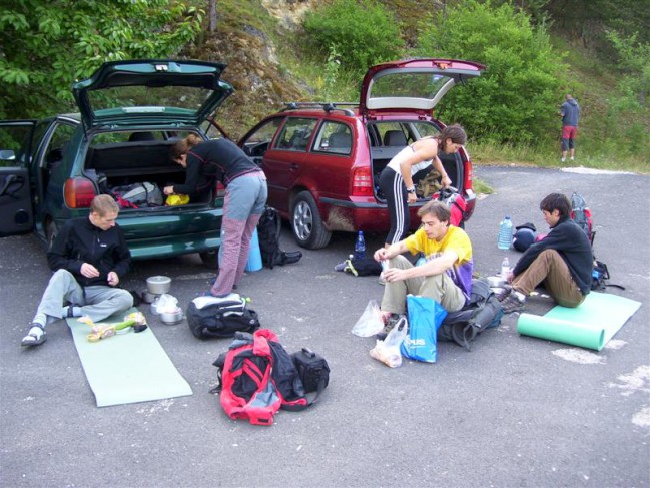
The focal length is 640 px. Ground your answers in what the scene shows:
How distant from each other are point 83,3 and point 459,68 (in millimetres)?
4815

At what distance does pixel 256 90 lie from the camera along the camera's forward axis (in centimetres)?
1569

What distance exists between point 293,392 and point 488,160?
14.5 meters

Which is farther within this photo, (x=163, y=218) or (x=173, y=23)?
(x=173, y=23)

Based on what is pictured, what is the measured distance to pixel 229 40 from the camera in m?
16.3

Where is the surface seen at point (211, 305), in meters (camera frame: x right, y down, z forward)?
(-0.90, 0.49, 5.10)

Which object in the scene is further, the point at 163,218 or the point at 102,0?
the point at 102,0

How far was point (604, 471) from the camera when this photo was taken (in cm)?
346

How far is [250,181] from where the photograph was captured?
5.73 meters

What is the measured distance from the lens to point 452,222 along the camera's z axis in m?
6.31

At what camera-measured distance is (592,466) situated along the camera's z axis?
11.5 feet

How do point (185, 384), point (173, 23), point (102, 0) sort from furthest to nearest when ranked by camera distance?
point (173, 23) → point (102, 0) → point (185, 384)

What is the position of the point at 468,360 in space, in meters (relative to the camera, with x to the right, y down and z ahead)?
(1.09, 0.88, 4.86)

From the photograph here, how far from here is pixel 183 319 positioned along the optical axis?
552 cm

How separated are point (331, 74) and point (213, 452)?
1647cm

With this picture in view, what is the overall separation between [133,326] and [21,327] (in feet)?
3.04

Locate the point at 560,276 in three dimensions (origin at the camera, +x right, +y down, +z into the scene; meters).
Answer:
(2.14, 0.29, 5.81)

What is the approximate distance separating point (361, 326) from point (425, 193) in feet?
8.58

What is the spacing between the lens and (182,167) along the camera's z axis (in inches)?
285

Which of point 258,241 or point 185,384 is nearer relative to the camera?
point 185,384

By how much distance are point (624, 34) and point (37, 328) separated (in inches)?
1305

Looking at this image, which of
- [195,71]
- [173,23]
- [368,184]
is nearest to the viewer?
[195,71]

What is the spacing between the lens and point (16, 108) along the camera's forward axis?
29.2 feet
